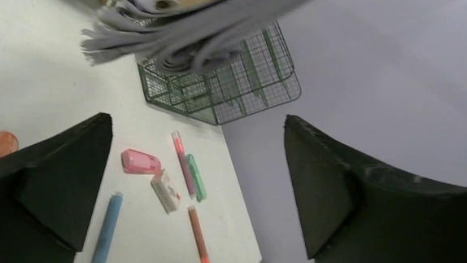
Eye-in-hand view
Moving rightward in the image from the blue pen at (102, 247), is the gripper heading away from or toward the pink pen at (178, 146)?
(a) away from (b) toward
b
Is it false that the blue pen at (102, 247) sits right of the photo's centre?
(a) yes (b) no
a
